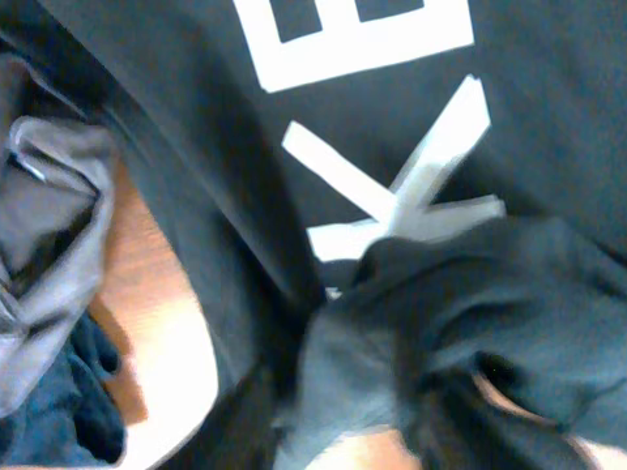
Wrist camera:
**Find the distance between the surface at [101, 255] and the camera.
[A] 20.4 cm
[B] 39.2 cm
[C] 10.6 cm**
[A] 20.4 cm

**What's the distance to the surface at [325, 103] from the camera position?
[A] 16.9 cm
[B] 7.6 cm
[C] 25.2 cm
[D] 11.4 cm**
[A] 16.9 cm

**Tell me which of the surface at [524, 244] and the surface at [160, 243] sits nearer to the lens.
[A] the surface at [160, 243]
[B] the surface at [524, 244]**
[B] the surface at [524, 244]

**Pick the farther one: the surface at [186, 293] or the surface at [188, 60].
[A] the surface at [186, 293]
[B] the surface at [188, 60]**
[A] the surface at [186, 293]

